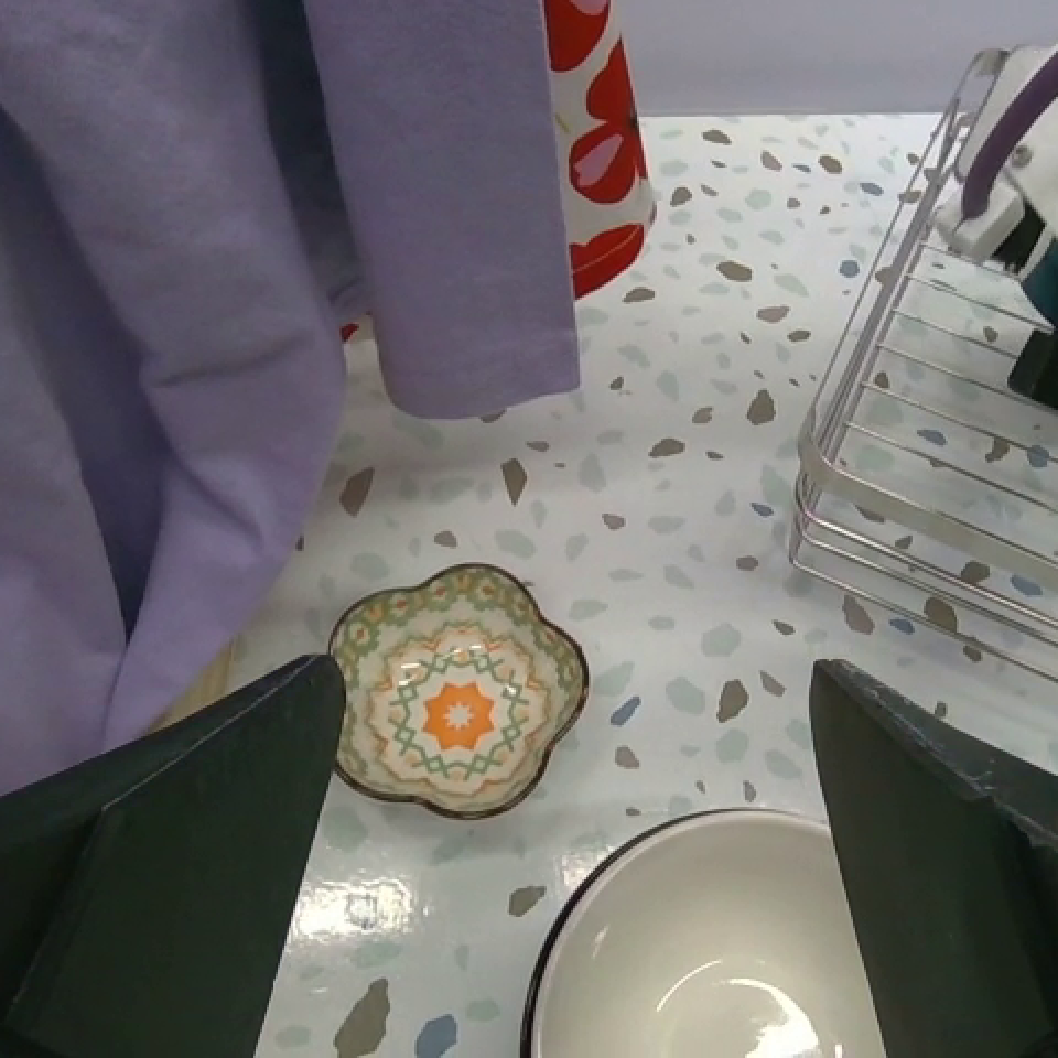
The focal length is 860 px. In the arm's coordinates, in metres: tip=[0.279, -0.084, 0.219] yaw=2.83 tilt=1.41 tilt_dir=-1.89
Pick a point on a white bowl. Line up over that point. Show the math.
White bowl: at (704, 946)
Where the gripper would land: (556, 896)
Offset right in the image ≈ 0.045 m
Offset up in the image ≈ -0.025 m
Image right, in the arm's axes = (cos(yaw), sin(yaw)) = (cos(2.83), sin(2.83)) = (-0.952, 0.307)
Image up, in the arm's axes = (-sin(yaw), cos(yaw)) = (-0.307, -0.952)
Move = offset right × image right + offset up × image up = 0.045 × (-0.952, 0.307) + (-0.025) × (-0.307, -0.952) = (-0.035, 0.038) m
New position = tip + move = (0.279, -0.084) + (-0.035, 0.038) = (0.244, -0.046) m
Distance to move = √((-0.035)² + 0.038²) = 0.052 m
Already lined up (within 0.02 m)? 0.052 ≥ 0.02, so no
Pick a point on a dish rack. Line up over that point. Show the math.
Dish rack: at (973, 468)
Where the gripper would land: (556, 896)
Offset right in the image ≈ 0.208 m
Offset up in the image ≈ 0.210 m
Image right, in the arm's axes = (cos(yaw), sin(yaw)) = (cos(2.83), sin(2.83)) = (-0.952, 0.307)
Image up, in the arm's axes = (-sin(yaw), cos(yaw)) = (-0.307, -0.952)
Move = offset right × image right + offset up × image up = 0.208 × (-0.952, 0.307) + 0.210 × (-0.307, -0.952) = (-0.262, -0.136) m
New position = tip + move = (0.279, -0.084) + (-0.262, -0.136) = (0.017, -0.220) m
Distance to move = √((-0.262)² + (-0.136)²) = 0.295 m
Already lined up (within 0.02 m)? 0.295 ≥ 0.02, so no
